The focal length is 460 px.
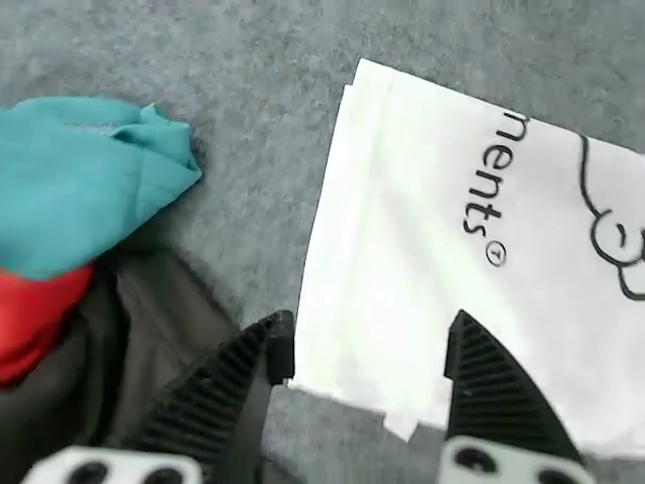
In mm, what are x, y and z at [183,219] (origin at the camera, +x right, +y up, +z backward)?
(-58, 9, -209)

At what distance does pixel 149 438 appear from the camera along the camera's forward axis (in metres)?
0.08

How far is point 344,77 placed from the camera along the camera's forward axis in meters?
0.20

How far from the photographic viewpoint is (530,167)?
0.21 meters

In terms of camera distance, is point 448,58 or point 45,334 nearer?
point 45,334

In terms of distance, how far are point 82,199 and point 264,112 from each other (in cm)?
8.3

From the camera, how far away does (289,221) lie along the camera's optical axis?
0.21m

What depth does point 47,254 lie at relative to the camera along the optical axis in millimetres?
167

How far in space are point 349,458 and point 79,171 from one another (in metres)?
0.17

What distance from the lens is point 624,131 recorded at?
20.5cm

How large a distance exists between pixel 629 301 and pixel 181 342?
203mm

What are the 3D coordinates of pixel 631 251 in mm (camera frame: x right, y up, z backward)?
(146, -6, -210)

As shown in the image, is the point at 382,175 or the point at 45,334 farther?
the point at 382,175

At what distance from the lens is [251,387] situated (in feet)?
0.32

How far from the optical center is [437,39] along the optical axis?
0.661 ft

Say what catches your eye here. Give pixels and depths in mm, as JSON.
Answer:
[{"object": "teal shirt", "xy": [82, 171], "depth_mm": 172}, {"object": "red shirt", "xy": [34, 312], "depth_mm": 164}, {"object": "dark shirt", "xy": [141, 333], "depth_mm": 186}]

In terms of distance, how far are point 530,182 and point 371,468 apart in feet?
0.50
